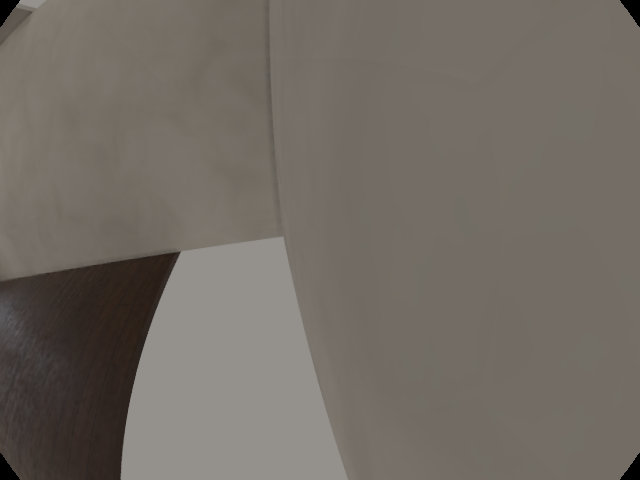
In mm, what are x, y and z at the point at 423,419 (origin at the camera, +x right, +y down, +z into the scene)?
(62, 108, 100)

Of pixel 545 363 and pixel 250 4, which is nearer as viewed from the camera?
pixel 545 363

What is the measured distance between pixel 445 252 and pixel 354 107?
0.120m

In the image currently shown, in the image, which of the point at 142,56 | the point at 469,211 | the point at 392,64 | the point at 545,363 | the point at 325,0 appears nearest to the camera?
the point at 545,363

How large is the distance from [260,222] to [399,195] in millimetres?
1617

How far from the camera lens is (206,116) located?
1199 mm

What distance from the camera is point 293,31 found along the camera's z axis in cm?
30.9

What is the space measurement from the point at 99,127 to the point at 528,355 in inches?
80.19

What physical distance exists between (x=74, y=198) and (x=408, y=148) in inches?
90.40

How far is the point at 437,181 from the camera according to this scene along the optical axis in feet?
0.271

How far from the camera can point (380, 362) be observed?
0.537ft

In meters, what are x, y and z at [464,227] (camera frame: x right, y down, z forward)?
(0.052, -0.004, 0.072)

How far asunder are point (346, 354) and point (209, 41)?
66.86 inches

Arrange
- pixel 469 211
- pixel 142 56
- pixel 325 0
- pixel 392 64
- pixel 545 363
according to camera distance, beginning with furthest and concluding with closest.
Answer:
pixel 142 56 → pixel 325 0 → pixel 392 64 → pixel 469 211 → pixel 545 363

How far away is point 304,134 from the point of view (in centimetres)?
34.4

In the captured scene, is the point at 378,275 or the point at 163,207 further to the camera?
the point at 163,207

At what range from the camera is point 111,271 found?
1.339 metres

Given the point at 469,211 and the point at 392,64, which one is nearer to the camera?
the point at 469,211

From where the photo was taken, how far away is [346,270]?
0.747 feet

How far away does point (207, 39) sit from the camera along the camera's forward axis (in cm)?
93.3

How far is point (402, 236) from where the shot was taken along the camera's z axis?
0.383 ft

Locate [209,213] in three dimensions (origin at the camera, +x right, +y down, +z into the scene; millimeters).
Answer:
(-791, -190, 1521)

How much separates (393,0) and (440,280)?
5.48 inches
